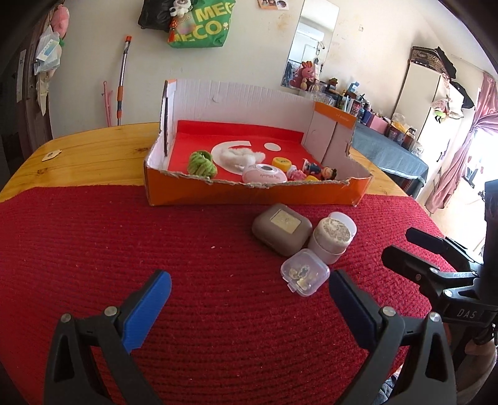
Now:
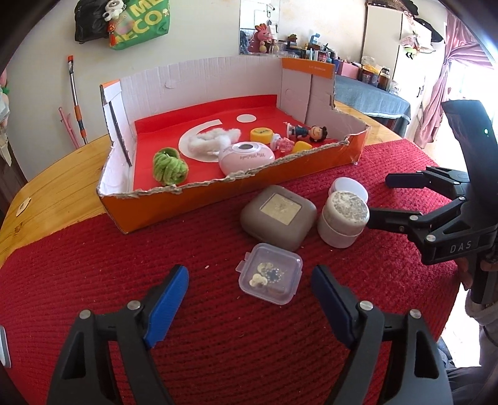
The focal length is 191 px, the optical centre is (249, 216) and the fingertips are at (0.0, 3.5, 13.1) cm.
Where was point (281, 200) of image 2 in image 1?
[286, 215]
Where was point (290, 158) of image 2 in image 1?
[298, 183]
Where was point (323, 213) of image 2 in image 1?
[314, 230]
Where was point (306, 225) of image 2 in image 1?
[304, 237]
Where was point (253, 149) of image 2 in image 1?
[272, 171]
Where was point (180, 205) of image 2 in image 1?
[205, 197]
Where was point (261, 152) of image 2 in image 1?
[277, 175]
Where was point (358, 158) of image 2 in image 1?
[358, 201]
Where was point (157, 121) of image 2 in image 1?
[197, 126]
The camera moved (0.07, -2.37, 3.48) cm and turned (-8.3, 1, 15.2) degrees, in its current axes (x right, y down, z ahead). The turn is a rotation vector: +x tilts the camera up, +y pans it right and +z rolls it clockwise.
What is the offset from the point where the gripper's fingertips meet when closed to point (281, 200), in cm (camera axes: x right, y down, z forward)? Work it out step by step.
Match in image 1: (286, 215)
Lens distortion: small
Corrected for the turn = (286, 215) rotated by (8.3, -1, -15.2) degrees = (278, 178)
Shift in y = 178 - 200 = -22 px
Pixels from centre = 178 - 216 = -38 px
Depth = (focal length · move down - pixels from centre · move ahead) / shift = (191 · (-2.37) - (-38) · 3.48) / (-22) = (-452.67 - (-132.24)) / (-22) = -320.43 / (-22) = 14.6 cm
Right of the camera = (x - centre x) · depth / focal length = (281 - 249) · 14.6 / 191 = 2.4 cm
Down from the camera = (y - centre y) · depth / focal length = (200 - 216) · 14.6 / 191 = -1.2 cm
From the fingertips = (right, down, depth) - fingertips = (2.4, -1.2, 14.6) - (0.0, 3.5, 13.1) = (2.4, -4.7, 1.5) cm
Between the fingers? no
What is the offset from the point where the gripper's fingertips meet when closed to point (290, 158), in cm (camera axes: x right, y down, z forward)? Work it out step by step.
Match in image 1: (298, 183)
Lens distortion: small
Corrected for the turn = (298, 183) rotated by (8.3, -1, -15.2) degrees = (282, 142)
Shift in y = 142 - 158 = -16 px
Pixels from centre = 142 - 216 = -74 px
Depth = (focal length · move down - pixels from centre · move ahead) / shift = (191 · (-2.37) - (-74) · 3.48) / (-16) = (-452.67 - (-257.52)) / (-16) = -195.15 / (-16) = 12.2 cm
Right of the camera ≈ 2.7 cm
Down from the camera ≈ -3.9 cm
From the fingertips = (right, down, depth) - fingertips = (2.7, -3.9, 12.2) - (0.0, 3.5, 13.1) = (2.7, -7.4, -0.9) cm
Between the fingers? no
